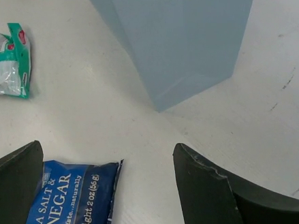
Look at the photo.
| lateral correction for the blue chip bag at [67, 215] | Left. |
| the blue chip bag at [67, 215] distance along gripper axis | 1.2 inches. |
